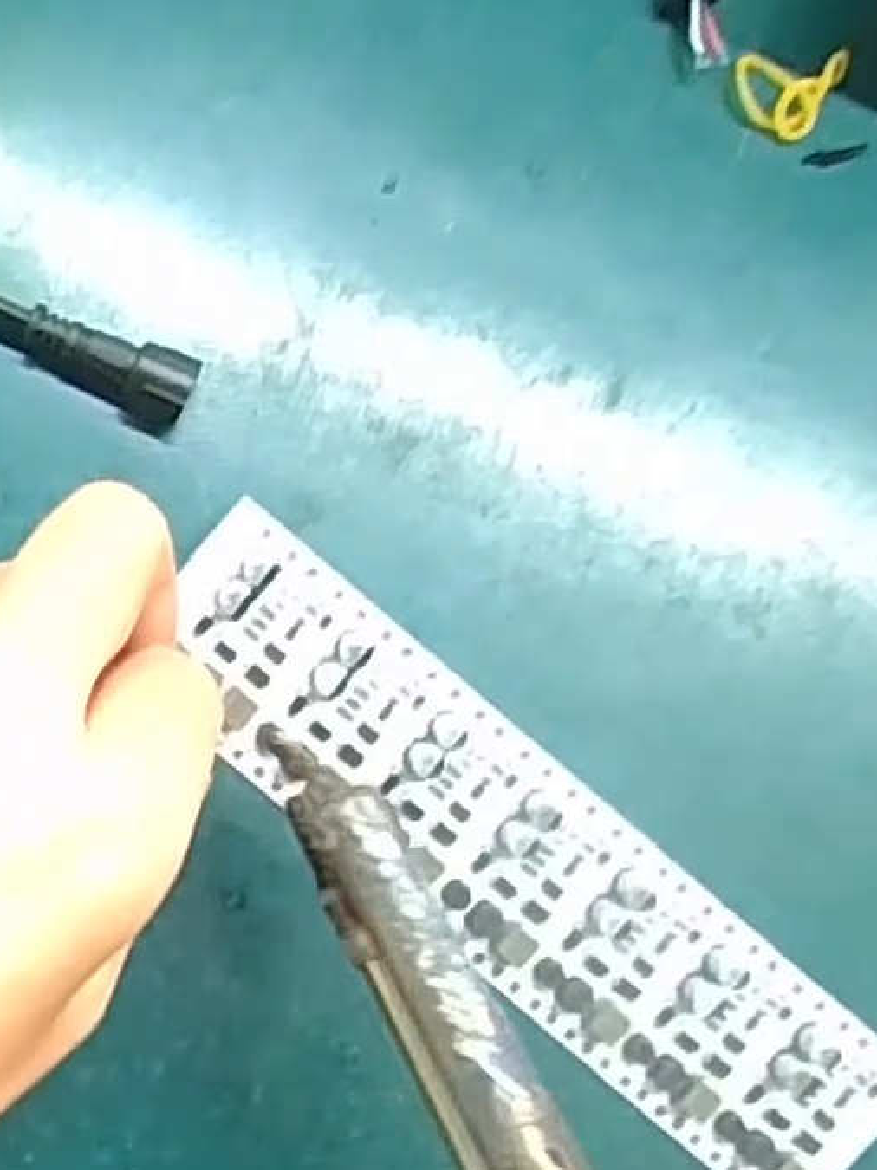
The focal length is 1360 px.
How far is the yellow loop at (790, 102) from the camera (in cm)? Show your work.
Edge pixels: (730, 71), (847, 71)
True size ≈ 2.5 cm
Size in the image = 847 − 730 = 117 px
Depth = focal length × true size / size in the image = 1360 × 2.5 / 117 = 29.1 cm
